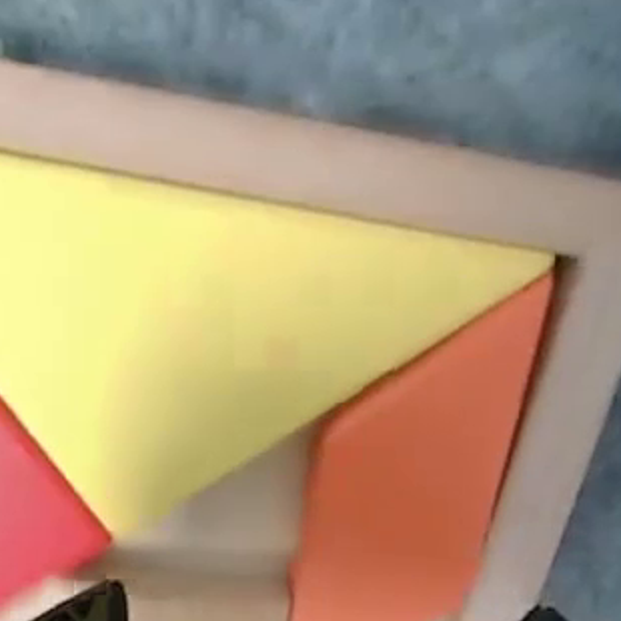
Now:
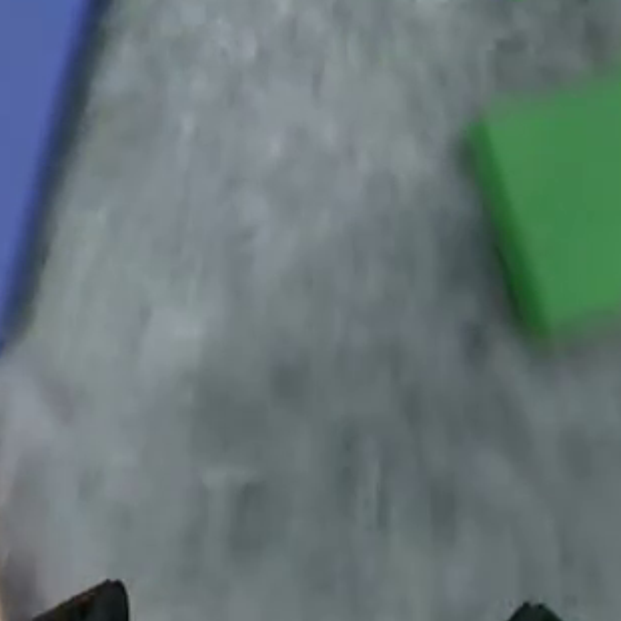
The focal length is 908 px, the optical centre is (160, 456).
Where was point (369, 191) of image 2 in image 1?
out of view
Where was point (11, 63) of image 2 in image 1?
out of view
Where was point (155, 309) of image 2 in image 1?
out of view
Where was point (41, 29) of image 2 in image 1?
out of view
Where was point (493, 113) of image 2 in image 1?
out of view
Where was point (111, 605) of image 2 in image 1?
on the gripper
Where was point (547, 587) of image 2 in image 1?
out of view
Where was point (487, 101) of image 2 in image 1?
out of view
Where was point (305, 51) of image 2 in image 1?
out of view
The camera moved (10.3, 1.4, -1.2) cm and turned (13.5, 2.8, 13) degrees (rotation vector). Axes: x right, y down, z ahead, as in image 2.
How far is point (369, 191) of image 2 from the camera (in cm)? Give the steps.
In image 1: out of view, so can't triangulate
Estimated depth: about 15.2 cm
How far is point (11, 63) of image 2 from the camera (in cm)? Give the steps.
In image 1: out of view, so can't triangulate
Estimated depth: about 13.6 cm
